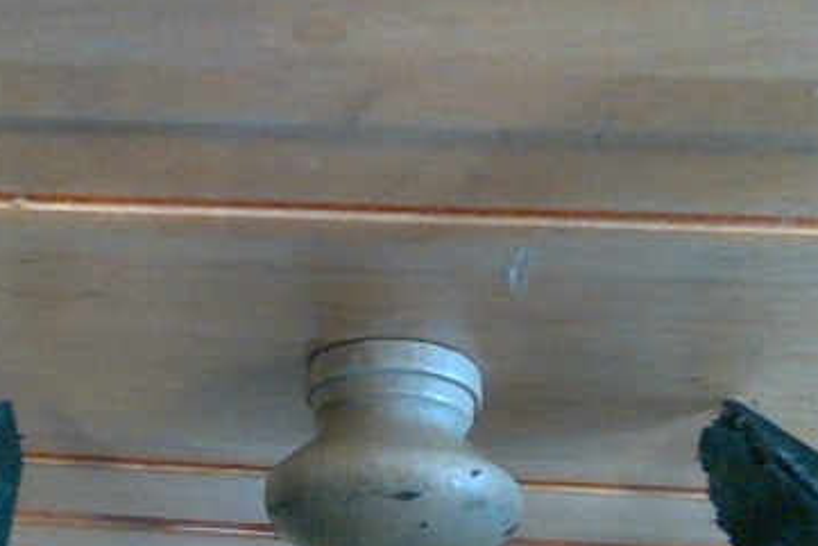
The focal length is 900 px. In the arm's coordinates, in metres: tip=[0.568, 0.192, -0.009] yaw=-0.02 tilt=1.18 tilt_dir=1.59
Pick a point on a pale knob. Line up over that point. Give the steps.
Pale knob: at (393, 470)
Going straight down, the gripper lands at: (347, 423)
Gap right in the image ≈ 0.003 m
Gap up in the image ≈ -0.012 m
Image right, in the arm's axes = (cos(yaw), sin(yaw)) = (cos(-0.02), sin(-0.02)) = (1.000, -0.020)
Image up, in the arm's axes = (-sin(yaw), cos(yaw)) = (0.020, 1.000)
Move = gap right × image right + gap up × image up = 0.003 × (1.000, -0.020) + (-0.012) × (0.020, 1.000) = (0.003, -0.012) m
New position = tip + move = (0.568, 0.192) + (0.003, -0.012) = (0.571, 0.180) m
Length of the move = √(0.003² + (-0.012)²) = 0.012 m
Lined up already (within 0.02 m)? 0.012 < 0.02, so yes
